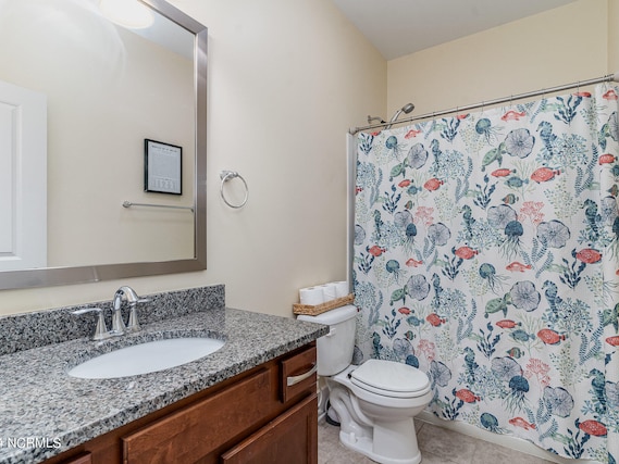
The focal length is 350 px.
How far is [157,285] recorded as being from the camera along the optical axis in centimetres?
128

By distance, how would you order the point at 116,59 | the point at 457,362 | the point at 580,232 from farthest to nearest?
the point at 457,362 > the point at 580,232 > the point at 116,59

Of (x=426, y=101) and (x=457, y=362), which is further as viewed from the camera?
(x=426, y=101)

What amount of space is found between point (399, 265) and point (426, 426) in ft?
3.22

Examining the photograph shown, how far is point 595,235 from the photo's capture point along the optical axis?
1.65 meters

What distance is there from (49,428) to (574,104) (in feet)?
7.40

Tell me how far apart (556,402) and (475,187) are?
3.83 ft

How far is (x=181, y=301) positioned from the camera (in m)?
1.31

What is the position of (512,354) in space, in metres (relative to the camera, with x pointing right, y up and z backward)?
(1.08, -0.66, -1.85)

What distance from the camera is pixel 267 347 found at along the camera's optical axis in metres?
0.96

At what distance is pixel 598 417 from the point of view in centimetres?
164

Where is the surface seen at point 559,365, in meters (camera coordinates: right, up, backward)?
(1.25, -0.67, -1.73)

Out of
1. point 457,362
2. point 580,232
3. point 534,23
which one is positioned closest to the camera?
point 580,232

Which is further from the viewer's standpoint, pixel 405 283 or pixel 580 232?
pixel 405 283

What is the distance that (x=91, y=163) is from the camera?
3.70 ft

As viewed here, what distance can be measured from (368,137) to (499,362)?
1566 mm

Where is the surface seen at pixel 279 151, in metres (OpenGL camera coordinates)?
(-0.16, 0.42, -1.81)

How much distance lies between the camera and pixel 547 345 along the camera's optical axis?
1759 mm

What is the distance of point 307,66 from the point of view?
2.01m

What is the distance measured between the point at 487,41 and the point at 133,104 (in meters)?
2.50

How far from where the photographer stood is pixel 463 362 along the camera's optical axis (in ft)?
6.52

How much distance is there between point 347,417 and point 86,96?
195 cm

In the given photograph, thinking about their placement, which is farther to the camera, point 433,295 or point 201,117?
point 433,295
